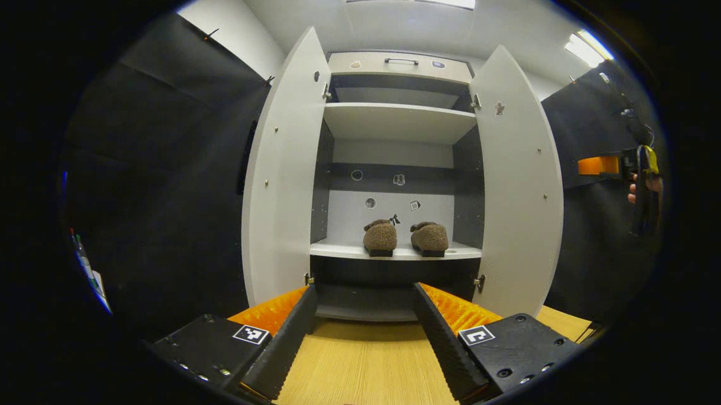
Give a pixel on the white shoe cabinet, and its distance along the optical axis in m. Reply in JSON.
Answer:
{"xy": [399, 121], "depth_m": 0.608}

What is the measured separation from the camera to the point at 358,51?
551 millimetres

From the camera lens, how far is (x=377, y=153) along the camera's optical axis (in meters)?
0.768

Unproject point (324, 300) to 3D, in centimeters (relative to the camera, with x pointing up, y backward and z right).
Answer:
(-33.4, -53.0, -11.0)

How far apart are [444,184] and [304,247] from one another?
59.2cm

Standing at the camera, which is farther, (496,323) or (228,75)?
(228,75)

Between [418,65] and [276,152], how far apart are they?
2.005 ft

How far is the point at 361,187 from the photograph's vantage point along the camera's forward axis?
76.6 cm

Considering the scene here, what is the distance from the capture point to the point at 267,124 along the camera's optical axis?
26.9cm

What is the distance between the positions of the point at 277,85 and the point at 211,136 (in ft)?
2.507

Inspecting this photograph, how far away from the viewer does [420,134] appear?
0.693 meters

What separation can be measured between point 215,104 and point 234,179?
1.595 feet

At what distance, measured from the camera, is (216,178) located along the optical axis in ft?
2.582

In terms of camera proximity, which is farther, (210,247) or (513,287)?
(210,247)

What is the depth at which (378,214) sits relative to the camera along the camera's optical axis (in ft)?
2.491

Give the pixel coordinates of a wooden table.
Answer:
(368, 365)

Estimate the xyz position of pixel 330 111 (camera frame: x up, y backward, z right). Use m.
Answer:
(0.327, -0.571, -0.099)

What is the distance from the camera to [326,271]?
69.9 cm

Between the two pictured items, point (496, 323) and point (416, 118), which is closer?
point (496, 323)
